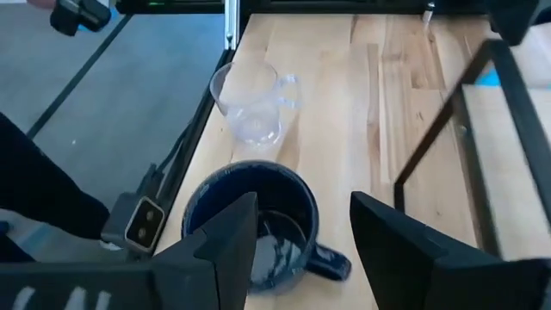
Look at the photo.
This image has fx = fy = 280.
Q: As pictured, are the gripper fingers to the right or the left of the handle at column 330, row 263?
A) right B) left
A: B) left
Q: With a reach of 30 cm from the fingertips, would the gripper be unable to touch the black mug without moving the arm?
A) No B) Yes
A: A) No
